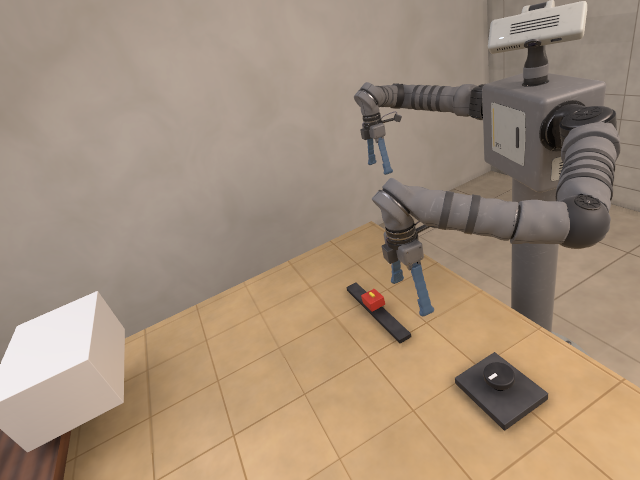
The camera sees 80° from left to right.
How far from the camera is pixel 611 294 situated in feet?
6.591

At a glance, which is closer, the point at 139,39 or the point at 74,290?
the point at 139,39

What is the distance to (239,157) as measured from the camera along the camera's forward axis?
8.238ft

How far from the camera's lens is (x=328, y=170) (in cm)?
282.7

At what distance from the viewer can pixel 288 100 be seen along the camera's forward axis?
2.506 meters

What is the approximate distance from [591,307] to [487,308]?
1.189 metres

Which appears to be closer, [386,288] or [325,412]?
[325,412]

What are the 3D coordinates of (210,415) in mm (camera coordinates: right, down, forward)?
(-322, 517, 1112)

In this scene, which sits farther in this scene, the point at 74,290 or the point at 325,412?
the point at 74,290

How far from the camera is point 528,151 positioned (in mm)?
1079

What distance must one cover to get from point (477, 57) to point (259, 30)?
178.8 centimetres

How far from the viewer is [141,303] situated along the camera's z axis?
2603 millimetres

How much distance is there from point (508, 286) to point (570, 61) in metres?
1.578

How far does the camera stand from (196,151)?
2.383 metres

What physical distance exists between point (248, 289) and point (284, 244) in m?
1.306

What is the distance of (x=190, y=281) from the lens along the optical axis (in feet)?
8.839

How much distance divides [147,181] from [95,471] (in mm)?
1684

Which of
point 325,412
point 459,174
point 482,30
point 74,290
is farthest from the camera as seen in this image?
point 459,174

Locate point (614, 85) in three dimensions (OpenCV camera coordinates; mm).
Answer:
(1819, -954, 2333)

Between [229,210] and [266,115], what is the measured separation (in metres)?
0.686

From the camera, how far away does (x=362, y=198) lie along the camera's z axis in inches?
120.15

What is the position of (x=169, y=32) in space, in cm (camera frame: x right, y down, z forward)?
(-83.3, -114.8, 209.0)

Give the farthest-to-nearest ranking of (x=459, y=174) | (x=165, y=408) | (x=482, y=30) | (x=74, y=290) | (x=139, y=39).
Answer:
(x=459, y=174) → (x=482, y=30) → (x=74, y=290) → (x=139, y=39) → (x=165, y=408)
